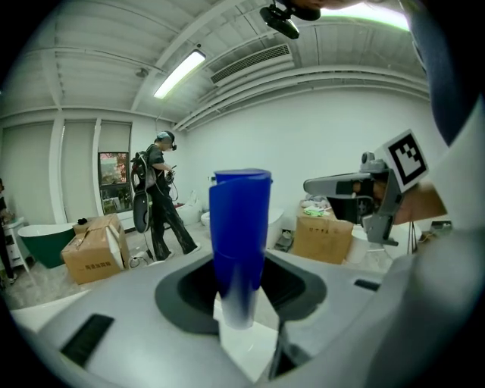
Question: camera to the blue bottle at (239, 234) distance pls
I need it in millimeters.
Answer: 71 mm

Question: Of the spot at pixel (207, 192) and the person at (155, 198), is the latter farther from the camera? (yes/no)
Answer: no

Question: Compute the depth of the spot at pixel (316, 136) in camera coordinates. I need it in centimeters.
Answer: 145.0 cm

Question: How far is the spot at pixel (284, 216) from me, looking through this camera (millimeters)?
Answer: 1903 mm

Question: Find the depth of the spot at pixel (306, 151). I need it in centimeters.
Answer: 157.1 cm

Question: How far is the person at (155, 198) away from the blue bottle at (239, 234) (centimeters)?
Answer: 140.9 cm

